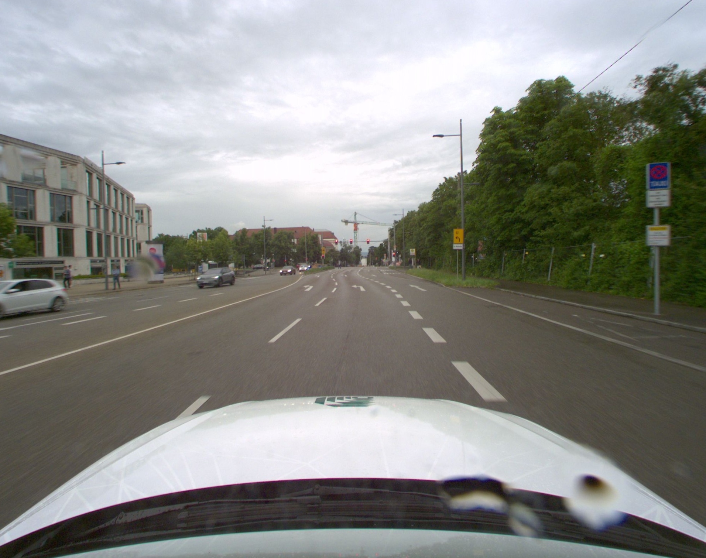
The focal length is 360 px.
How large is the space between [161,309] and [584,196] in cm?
2179

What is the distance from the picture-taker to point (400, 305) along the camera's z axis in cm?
1331

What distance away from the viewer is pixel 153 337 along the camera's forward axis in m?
7.62

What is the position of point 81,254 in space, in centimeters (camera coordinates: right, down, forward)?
(-3362, -299, 4286)

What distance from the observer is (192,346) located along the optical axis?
22.1 feet

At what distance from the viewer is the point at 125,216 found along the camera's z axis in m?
63.8

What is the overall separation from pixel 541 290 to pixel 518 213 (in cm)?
802

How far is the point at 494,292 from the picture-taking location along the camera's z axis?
17.6m

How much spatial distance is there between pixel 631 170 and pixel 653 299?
5.37 m

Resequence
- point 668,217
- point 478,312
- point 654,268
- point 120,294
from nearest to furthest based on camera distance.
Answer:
1. point 478,312
2. point 654,268
3. point 668,217
4. point 120,294

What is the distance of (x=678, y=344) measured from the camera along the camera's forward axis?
6.68 metres

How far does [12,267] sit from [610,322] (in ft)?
158

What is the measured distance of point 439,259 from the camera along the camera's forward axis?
164 ft

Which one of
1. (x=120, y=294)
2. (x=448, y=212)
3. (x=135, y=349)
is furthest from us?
(x=448, y=212)

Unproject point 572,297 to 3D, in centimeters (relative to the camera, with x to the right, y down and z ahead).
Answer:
(815, 65, 1376)

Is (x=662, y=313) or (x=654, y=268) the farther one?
(x=654, y=268)

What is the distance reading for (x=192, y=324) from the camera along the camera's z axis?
9045mm

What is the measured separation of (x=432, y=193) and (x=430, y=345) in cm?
4638

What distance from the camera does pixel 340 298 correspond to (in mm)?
16099

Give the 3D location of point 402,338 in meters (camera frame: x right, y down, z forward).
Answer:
(1.01, 1.20, 7.50)

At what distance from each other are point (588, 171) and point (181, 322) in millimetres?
24327

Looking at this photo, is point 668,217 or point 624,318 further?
point 668,217

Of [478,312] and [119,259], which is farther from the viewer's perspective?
[119,259]
